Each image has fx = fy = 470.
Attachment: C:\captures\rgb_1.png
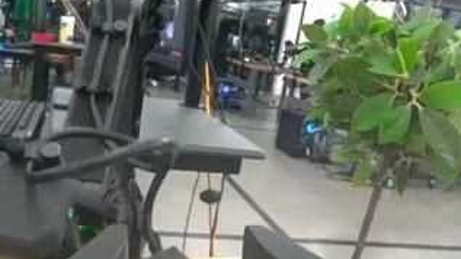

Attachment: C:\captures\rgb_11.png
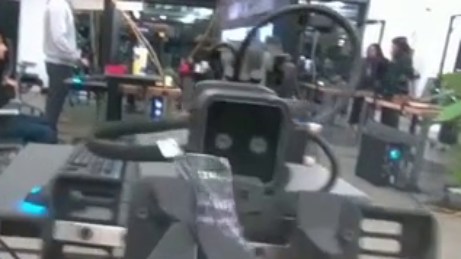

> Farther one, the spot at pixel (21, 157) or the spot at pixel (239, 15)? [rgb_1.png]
spot at pixel (239, 15)
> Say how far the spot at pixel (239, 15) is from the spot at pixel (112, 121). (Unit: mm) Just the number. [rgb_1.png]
5462
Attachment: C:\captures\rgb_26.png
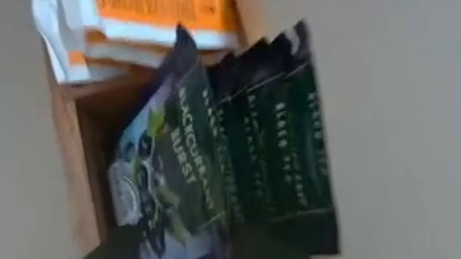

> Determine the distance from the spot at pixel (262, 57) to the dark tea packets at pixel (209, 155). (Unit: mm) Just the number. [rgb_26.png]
36
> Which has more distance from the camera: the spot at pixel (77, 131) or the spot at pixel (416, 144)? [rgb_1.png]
spot at pixel (416, 144)
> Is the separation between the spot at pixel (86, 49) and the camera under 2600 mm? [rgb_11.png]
no
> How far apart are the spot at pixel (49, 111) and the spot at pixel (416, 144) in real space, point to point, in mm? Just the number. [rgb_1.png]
1082
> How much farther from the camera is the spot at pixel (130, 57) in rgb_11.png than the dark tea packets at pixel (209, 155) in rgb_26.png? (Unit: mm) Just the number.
4082
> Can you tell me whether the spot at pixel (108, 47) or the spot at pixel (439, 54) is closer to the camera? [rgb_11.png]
spot at pixel (108, 47)
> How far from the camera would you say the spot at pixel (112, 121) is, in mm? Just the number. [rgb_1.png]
390
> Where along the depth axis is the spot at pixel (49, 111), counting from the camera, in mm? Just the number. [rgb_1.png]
1303
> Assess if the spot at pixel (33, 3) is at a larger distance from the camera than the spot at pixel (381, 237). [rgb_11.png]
yes
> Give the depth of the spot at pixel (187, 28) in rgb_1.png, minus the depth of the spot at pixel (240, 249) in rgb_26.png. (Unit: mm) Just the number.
803
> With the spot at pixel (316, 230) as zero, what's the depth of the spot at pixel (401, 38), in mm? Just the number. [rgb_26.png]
98
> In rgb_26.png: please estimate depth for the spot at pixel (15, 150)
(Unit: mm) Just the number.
199
